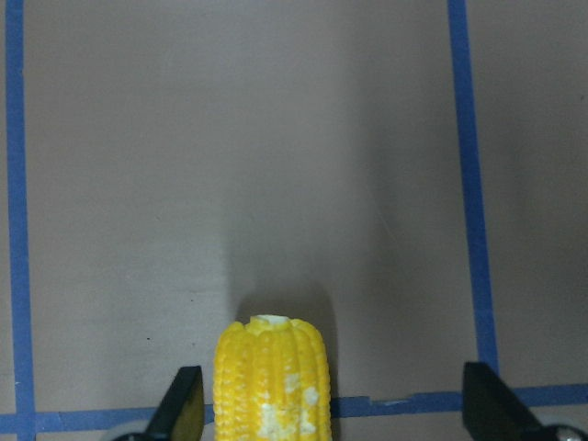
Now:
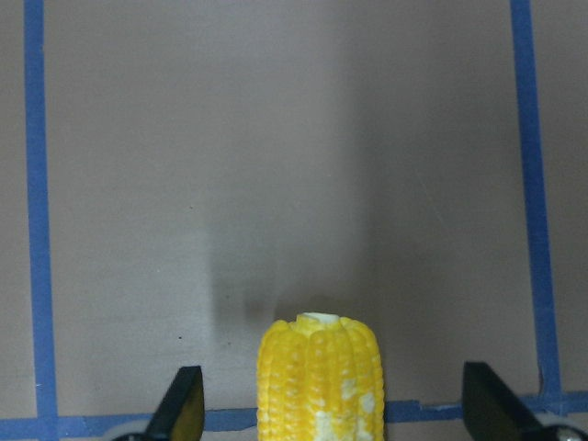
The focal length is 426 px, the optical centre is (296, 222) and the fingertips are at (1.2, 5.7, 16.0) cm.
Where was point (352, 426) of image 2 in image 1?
[295, 417]
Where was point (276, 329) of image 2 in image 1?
[231, 329]
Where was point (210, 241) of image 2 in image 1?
[175, 249]
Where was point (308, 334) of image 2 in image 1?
[257, 334]
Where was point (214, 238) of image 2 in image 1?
[179, 246]
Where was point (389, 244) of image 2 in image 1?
[340, 250]
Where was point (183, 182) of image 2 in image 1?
[151, 195]
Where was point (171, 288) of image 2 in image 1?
[140, 293]
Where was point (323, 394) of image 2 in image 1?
[269, 388]
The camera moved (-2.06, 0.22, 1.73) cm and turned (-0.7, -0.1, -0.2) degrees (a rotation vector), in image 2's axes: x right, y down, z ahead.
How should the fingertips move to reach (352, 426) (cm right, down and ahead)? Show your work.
Match in image 1: (295, 417)
Lens distortion: small
Without the rotation = (295, 417) rotated by (0.7, 0.1, 0.2) degrees = (295, 411)
Disparity in x = 295 - 352 = -57 px
Pixels from centre = 295 - 296 = -1 px
Depth = (focal length · move right - pixels from centre · move ahead) / disparity = (426 · (-2.06) - (-1) · 1.73) / (-57) = (-877.56 - (-1.73)) / (-57) = -875.83 / (-57) = 15.4 cm
Right of the camera = (x - centre x) · depth / focal length = (352 - 296) · 15.4 / 426 = 2.0 cm
Down from the camera = (y - centre y) · depth / focal length = (426 - 222) · 15.4 / 426 = 7.4 cm
From the fingertips = (right, down, depth) - fingertips = (2.0, 7.4, 15.4) - (1.2, 5.7, 16.0) = (0.8, 1.7, -0.6) cm
Between the fingers? maybe
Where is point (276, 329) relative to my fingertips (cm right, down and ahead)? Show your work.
Match in image 1: (231, 329)
Lens distortion: small
Without the rotation = (231, 329) rotated by (0.7, 0.1, 0.2) degrees = (232, 323)
Disparity in x = 232 - 276 = -44 px
Pixels from centre = 232 - 296 = -64 px
Depth = (focal length · move right - pixels from centre · move ahead) / disparity = (426 · (-2.06) - (-64) · 1.73) / (-44) = (-877.56 - (-110.72)) / (-44) = -766.84 / (-44) = 17.4 cm
Right of the camera = (x - centre x) · depth / focal length = (276 - 296) · 17.4 / 426 = -0.8 cm
Down from the camera = (y - centre y) · depth / focal length = (329 - 222) · 17.4 / 426 = 4.4 cm
From the fingertips = (right, down, depth) - fingertips = (-0.8, 4.4, 17.4) - (1.2, 5.7, 16.0) = (-2.0, -1.3, 1.4) cm
Between the fingers? no
